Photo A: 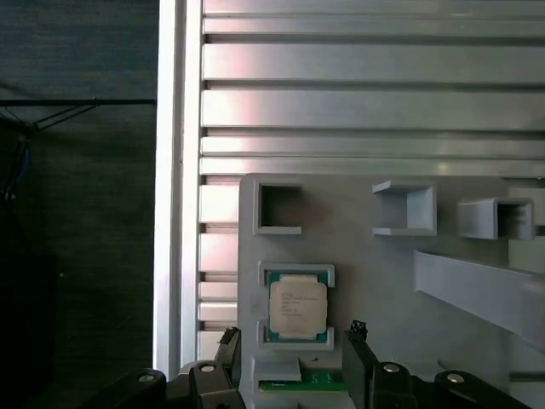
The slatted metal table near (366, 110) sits 28 cm from the camera.
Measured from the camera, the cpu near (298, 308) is 25 cm away.
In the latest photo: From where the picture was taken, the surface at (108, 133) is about 114 cm away.
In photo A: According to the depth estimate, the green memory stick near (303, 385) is 24 cm from the camera.
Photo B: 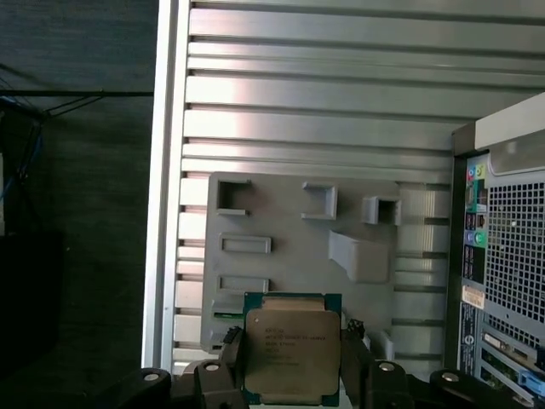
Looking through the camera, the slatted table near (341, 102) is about 39 cm away.
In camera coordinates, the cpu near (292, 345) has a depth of 15 cm.
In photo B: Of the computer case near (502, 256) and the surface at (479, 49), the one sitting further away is the surface at (479, 49).
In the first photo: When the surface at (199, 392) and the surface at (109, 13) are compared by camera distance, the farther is the surface at (109, 13).
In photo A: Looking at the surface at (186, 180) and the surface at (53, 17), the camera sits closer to the surface at (186, 180).
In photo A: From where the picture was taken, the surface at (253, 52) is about 28 cm away.
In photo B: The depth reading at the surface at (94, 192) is 125 cm.
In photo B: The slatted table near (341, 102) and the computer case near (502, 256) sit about 23 cm from each other.
